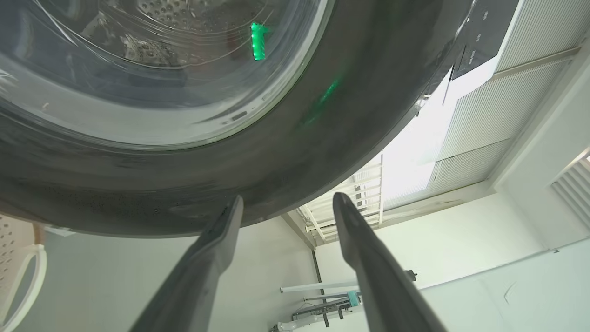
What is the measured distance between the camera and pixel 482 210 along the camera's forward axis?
2540mm

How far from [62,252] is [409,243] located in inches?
113.92

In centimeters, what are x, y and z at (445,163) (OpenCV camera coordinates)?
(159.7, -2.3, 234.7)

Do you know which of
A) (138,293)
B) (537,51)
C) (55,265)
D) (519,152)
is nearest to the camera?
(55,265)

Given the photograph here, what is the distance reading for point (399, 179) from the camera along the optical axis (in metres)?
2.463

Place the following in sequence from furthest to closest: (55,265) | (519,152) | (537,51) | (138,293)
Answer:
(519,152) > (537,51) > (138,293) > (55,265)

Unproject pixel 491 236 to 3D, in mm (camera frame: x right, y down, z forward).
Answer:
(2163, 771, 2355)

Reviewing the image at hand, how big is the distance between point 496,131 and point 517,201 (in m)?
1.020

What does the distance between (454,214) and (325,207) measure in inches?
62.82

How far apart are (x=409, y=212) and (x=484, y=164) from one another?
97.2cm

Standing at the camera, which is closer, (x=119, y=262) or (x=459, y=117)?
(x=119, y=262)

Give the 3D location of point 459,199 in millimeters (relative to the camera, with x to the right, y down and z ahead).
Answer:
(2031, 419, 2700)

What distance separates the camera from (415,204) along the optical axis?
2.847m

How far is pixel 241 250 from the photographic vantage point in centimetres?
127.1

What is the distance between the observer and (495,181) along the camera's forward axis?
102.20 inches

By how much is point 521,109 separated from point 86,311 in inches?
115.22

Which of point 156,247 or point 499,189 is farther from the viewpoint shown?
point 499,189

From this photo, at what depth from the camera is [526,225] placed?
2.313 m

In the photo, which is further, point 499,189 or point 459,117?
point 499,189

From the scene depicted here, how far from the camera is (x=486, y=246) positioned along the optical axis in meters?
2.312

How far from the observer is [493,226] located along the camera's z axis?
2.405 m

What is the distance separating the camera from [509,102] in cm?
181.2

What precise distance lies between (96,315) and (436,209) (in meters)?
3.156
